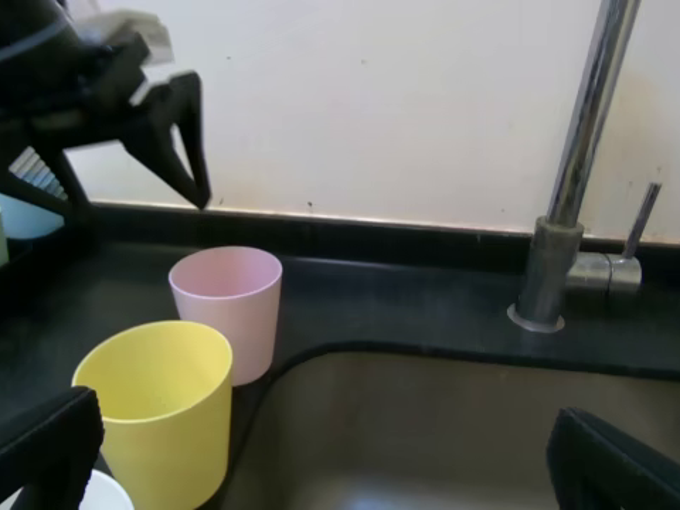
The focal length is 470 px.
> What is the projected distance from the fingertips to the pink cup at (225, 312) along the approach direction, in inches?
6.6 in more.
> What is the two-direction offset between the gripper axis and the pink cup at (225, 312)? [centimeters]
Move the gripper 6.5 cm left and 8.8 cm down.
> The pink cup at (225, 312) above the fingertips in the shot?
Yes.
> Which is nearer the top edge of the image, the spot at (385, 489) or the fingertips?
The fingertips are closer to the top edge than the spot at (385, 489).
